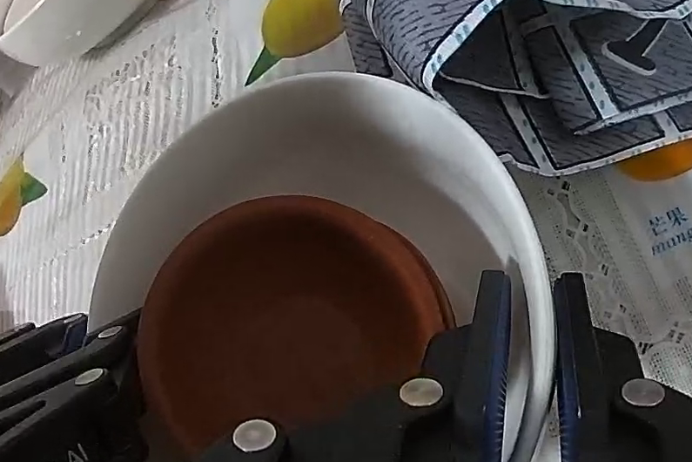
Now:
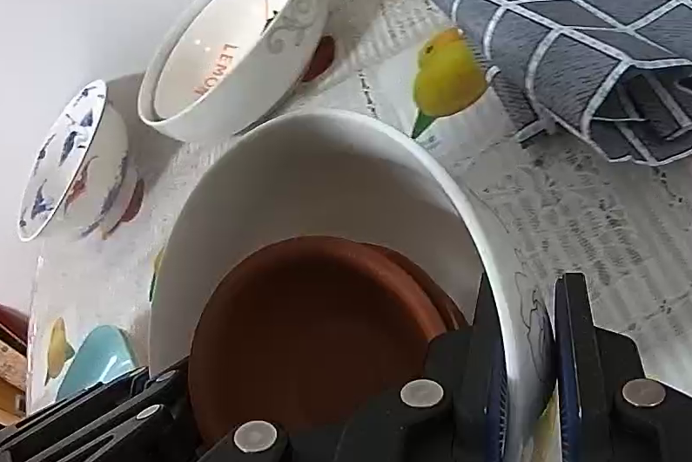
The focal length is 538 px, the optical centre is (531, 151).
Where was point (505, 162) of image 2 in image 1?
hidden
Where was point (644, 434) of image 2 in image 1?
on the gripper
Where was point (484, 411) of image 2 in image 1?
on the gripper
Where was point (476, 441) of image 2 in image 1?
on the gripper
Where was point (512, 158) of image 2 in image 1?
hidden
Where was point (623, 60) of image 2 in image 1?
out of view
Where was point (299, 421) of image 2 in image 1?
on the gripper
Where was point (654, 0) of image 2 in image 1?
out of view
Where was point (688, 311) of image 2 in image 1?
hidden
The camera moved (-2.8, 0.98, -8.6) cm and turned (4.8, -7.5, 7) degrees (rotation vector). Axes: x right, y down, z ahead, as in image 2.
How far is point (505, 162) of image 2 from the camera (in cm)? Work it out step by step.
Same point in image 1: hidden, so can't triangulate
Depth by eye ≈ 27.9 cm
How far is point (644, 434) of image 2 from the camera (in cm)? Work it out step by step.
Same point in image 1: it moves with the camera, so can't triangulate
Depth by eye ≈ 7.0 cm
